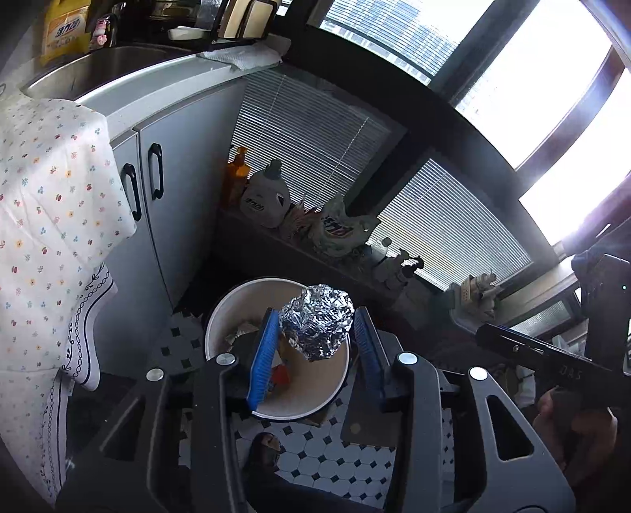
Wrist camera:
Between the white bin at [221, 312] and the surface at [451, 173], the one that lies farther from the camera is the surface at [451, 173].
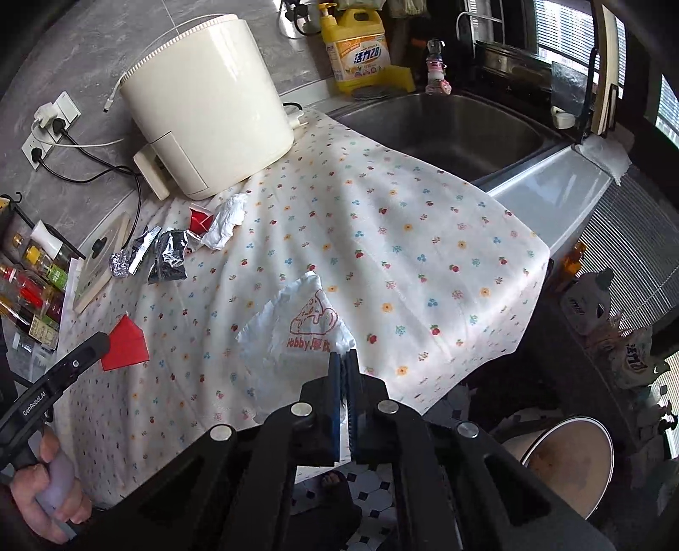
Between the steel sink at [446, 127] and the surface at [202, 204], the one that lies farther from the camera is the steel sink at [446, 127].
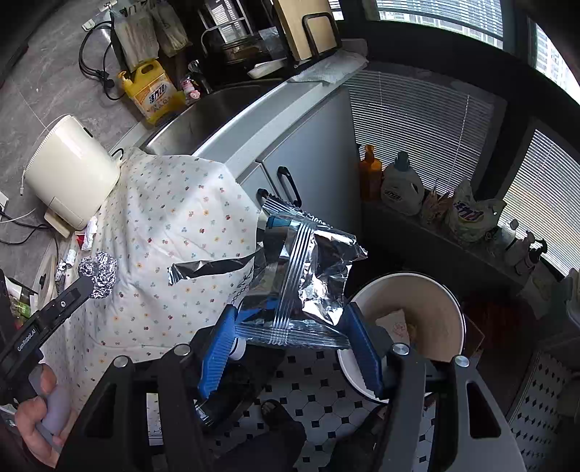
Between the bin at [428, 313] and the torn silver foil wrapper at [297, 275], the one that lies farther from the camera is the bin.
